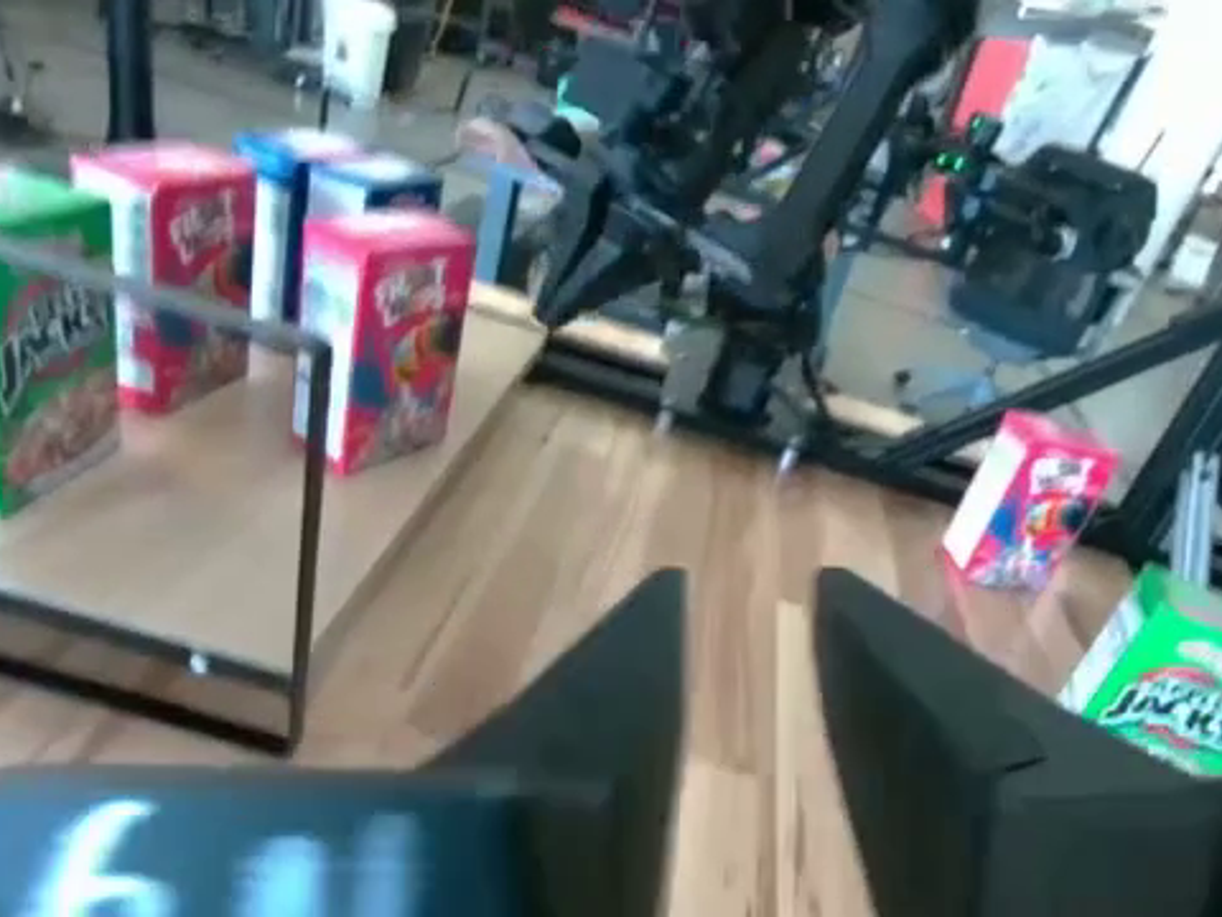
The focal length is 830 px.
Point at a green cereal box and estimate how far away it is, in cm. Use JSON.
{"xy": [1192, 673], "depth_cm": 39.3}
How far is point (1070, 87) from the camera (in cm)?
409.0
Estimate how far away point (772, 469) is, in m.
0.669
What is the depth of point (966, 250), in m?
1.725
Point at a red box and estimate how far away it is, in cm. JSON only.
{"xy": [1039, 485], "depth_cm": 56.3}
